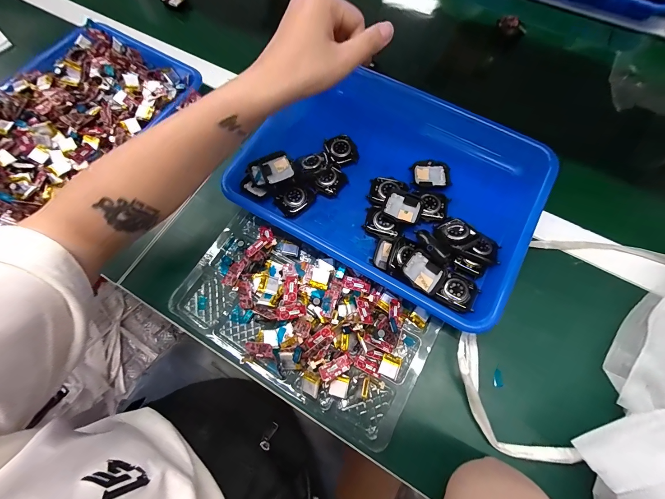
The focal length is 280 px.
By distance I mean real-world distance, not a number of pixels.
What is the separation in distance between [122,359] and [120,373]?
3.5cm

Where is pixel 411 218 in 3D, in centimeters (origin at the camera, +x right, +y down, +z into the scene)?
(8.6, -3.4, 30.8)

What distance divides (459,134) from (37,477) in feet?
1.574

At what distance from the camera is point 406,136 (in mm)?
369

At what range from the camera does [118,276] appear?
0.326 m

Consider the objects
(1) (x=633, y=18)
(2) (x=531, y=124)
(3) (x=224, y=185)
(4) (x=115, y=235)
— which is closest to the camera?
(4) (x=115, y=235)

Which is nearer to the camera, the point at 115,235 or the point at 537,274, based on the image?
the point at 115,235

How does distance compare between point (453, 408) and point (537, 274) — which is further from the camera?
point (537, 274)

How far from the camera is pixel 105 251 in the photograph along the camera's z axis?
9.66 inches

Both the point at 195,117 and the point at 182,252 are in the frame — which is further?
the point at 182,252

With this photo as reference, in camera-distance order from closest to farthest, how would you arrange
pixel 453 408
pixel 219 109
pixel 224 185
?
pixel 219 109
pixel 453 408
pixel 224 185

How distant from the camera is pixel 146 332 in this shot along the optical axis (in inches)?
32.16

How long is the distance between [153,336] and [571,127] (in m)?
1.388

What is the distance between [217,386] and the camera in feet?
1.202

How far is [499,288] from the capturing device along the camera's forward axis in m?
0.274

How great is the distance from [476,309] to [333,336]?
0.144 metres

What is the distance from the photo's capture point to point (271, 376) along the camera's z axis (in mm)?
279

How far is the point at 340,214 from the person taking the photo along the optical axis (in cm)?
32.4

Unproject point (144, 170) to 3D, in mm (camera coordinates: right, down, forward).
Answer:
(-150, -63, 224)

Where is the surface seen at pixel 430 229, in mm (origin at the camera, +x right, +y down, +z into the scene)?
(108, -22, 309)

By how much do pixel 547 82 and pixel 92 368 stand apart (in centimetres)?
154.5

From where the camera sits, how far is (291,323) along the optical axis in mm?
287

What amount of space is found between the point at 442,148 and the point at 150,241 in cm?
38.1
